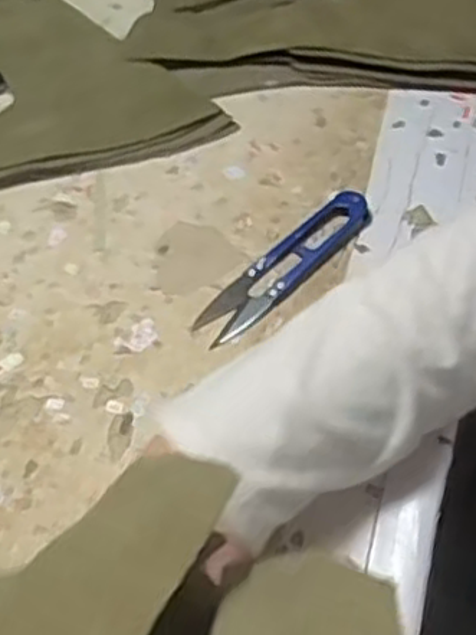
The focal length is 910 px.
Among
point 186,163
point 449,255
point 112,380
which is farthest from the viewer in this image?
point 186,163

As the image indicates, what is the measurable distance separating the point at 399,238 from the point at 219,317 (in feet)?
0.32

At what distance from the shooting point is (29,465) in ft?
1.35

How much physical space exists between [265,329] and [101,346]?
3.09 inches

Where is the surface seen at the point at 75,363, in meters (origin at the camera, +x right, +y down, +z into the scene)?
(-0.076, 0.022, 0.435)

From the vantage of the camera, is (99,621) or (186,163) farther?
(186,163)

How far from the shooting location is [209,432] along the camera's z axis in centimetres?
33.5

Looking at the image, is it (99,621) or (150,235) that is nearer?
(99,621)

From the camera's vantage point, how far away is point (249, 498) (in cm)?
33.0

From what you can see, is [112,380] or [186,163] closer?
[112,380]

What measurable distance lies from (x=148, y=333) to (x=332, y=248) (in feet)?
0.32

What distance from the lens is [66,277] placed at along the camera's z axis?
0.46m

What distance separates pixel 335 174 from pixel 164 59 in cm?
12.0

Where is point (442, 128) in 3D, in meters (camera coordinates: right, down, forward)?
(0.108, -0.099, 0.471)

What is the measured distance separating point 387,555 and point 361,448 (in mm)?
57

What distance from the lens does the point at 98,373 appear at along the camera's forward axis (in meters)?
0.43

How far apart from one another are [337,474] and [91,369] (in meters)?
0.14

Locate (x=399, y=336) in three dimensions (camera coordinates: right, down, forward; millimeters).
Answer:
(63, 7, 351)

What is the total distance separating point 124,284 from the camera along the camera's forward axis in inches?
17.81

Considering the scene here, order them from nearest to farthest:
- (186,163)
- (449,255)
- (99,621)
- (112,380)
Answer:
(99,621), (449,255), (112,380), (186,163)

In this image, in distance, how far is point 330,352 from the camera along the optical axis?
0.35 metres

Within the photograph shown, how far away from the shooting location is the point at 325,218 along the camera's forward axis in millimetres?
450

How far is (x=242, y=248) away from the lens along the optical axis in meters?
0.45
